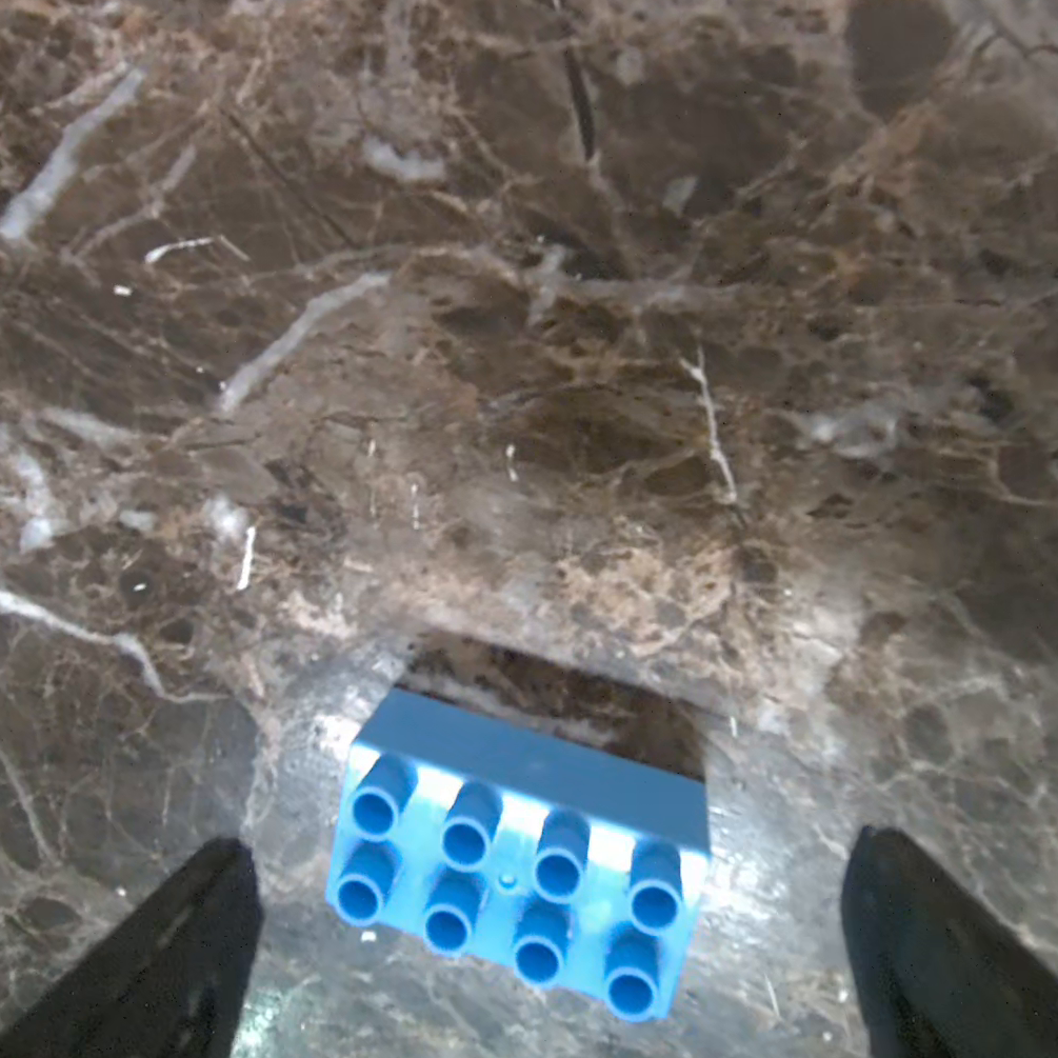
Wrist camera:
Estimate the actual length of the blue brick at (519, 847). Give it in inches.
Around 2.4 in long.
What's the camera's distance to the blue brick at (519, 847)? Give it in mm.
Somewhere near 121 mm.
